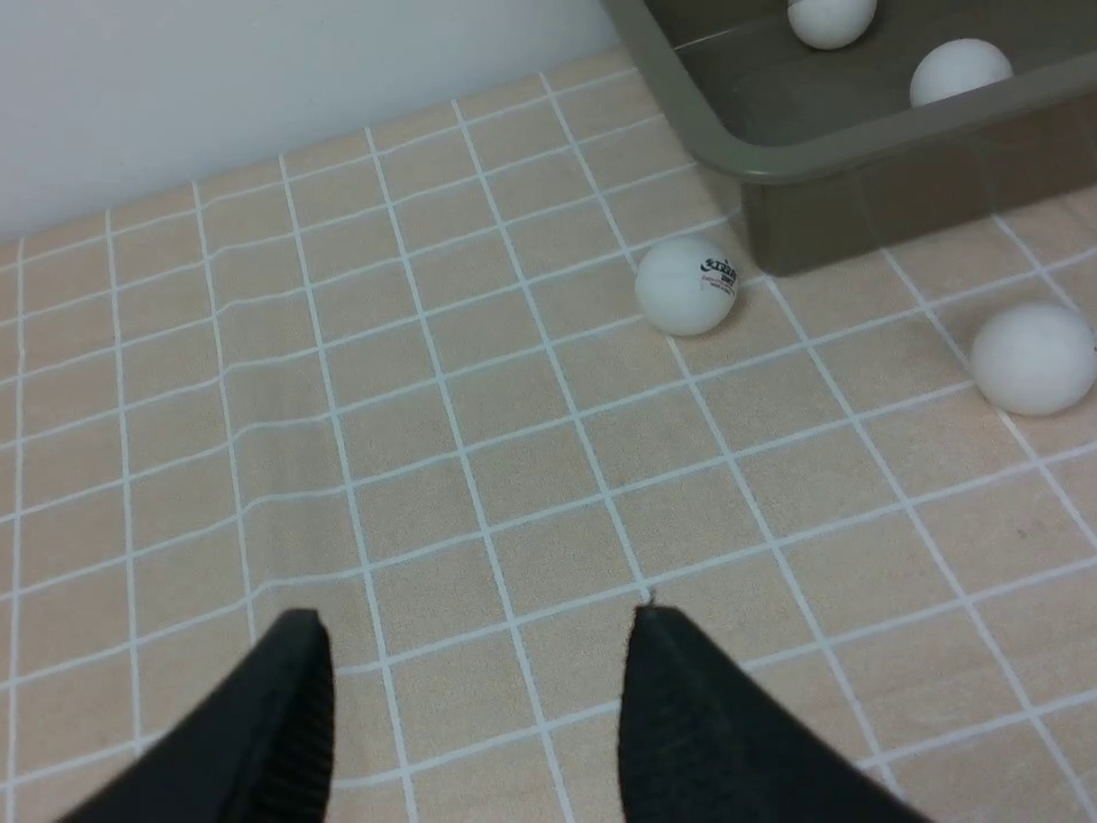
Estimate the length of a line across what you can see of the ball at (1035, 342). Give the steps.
Actual span ≈ 3.9 cm
Endpoints: (1035, 303), (1035, 415)
Span in the image = 415 - 303 = 112 px
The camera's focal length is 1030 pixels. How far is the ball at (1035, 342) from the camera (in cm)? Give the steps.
Distance = focal length × actual span / span in the image = 1030 × 3.9 / 112 = 35.9 cm
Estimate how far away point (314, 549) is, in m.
0.40
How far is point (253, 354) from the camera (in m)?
0.46
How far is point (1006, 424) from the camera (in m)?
0.37
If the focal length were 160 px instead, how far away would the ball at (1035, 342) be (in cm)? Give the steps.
Distance = focal length × actual span / span in the image = 160 × 3.9 / 112 = 5.6 cm
